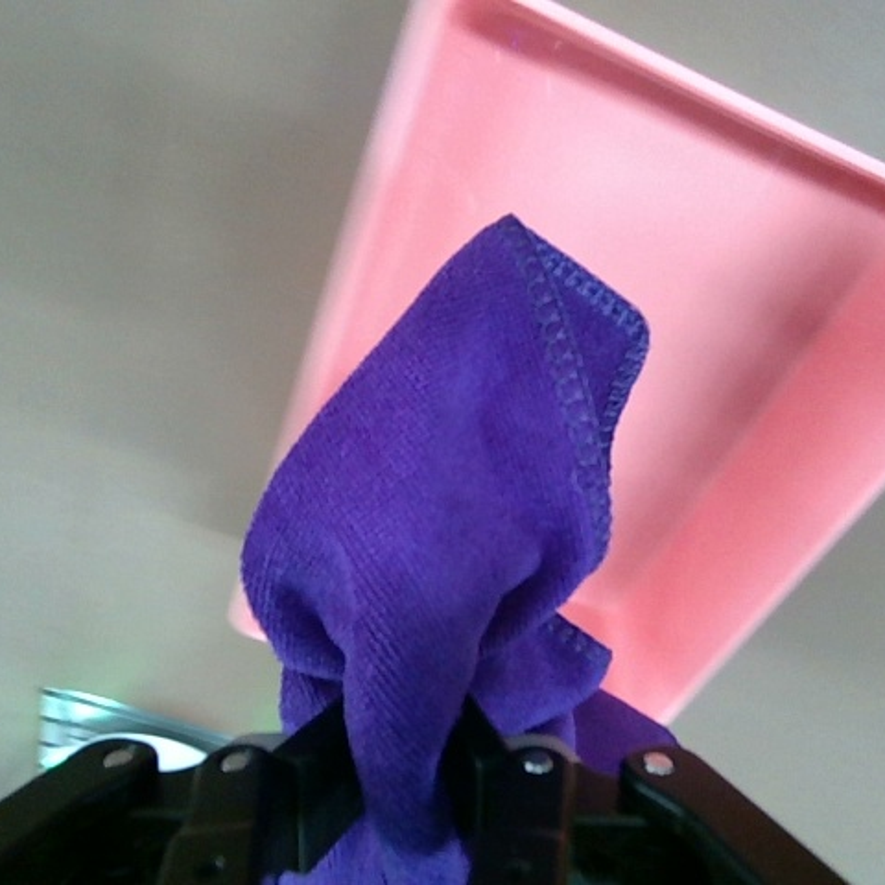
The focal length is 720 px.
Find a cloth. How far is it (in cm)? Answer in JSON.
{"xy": [432, 517], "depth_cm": 12.5}
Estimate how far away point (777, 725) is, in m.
0.538
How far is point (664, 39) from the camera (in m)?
0.298
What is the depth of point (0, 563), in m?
0.506
